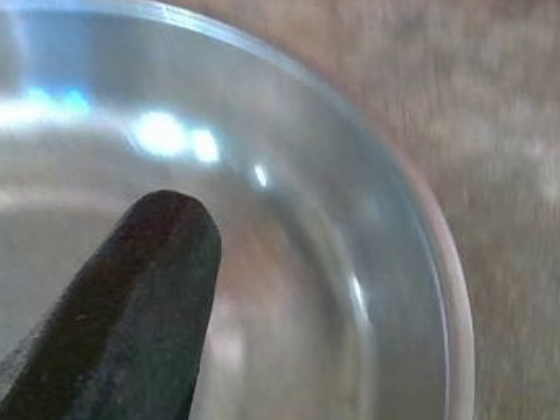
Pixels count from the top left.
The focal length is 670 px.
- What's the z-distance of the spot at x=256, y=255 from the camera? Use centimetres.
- Its depth is about 14.9 cm.
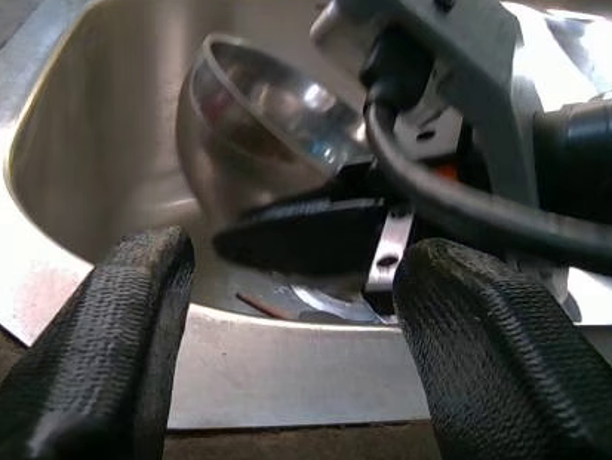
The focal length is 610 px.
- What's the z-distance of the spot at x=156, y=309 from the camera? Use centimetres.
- Its depth is about 8.0 cm.
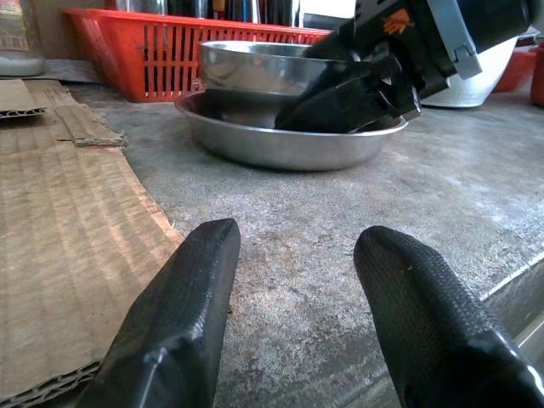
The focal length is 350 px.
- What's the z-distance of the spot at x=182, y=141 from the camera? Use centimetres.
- Its depth is about 25.7 cm.
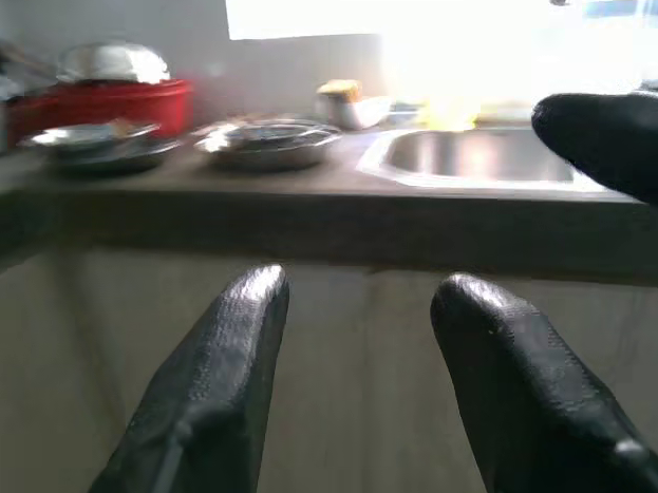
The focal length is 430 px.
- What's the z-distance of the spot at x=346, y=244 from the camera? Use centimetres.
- Its depth is about 47.7 cm.
